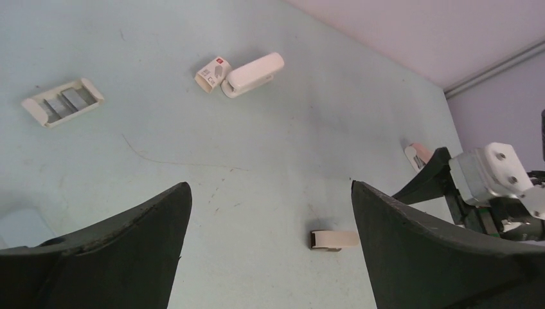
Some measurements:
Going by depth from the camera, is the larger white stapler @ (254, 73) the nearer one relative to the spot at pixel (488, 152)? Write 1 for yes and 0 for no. 0
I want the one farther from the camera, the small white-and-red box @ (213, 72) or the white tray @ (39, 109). The small white-and-red box
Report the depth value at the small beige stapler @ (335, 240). 0.411 m
